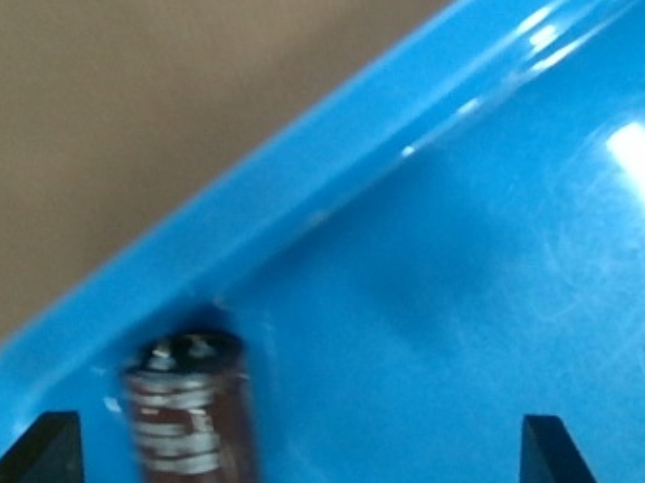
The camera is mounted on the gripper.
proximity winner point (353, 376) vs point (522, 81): point (522, 81)
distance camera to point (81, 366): 6.7 inches
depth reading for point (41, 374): 6.5 inches
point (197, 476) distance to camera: 6.6 inches
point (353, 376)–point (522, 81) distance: 3.3 inches
